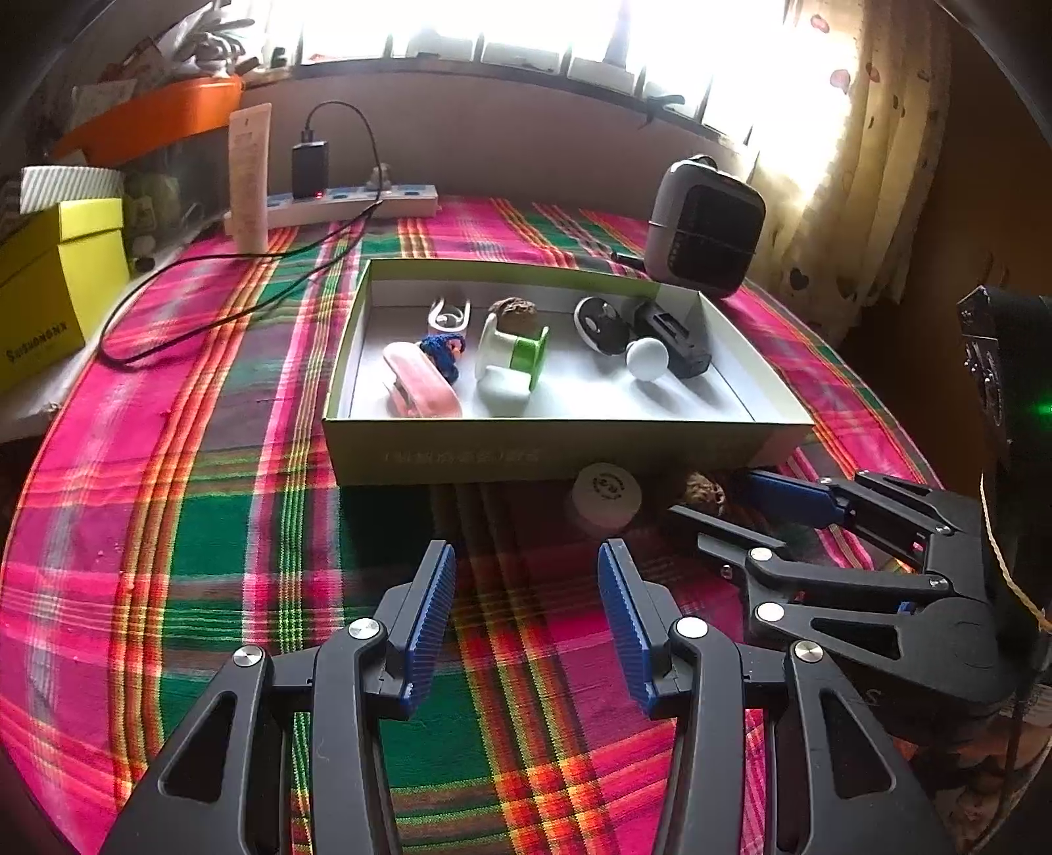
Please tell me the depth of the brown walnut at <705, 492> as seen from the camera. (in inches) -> The depth is 5.9 in.
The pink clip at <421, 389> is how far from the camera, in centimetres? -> About 15.8 cm.
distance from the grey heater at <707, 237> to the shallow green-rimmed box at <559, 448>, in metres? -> roughly 0.302 m
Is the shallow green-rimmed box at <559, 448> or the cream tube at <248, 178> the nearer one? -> The shallow green-rimmed box is nearer the lens.
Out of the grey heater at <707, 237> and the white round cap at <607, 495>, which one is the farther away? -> It would be the grey heater.
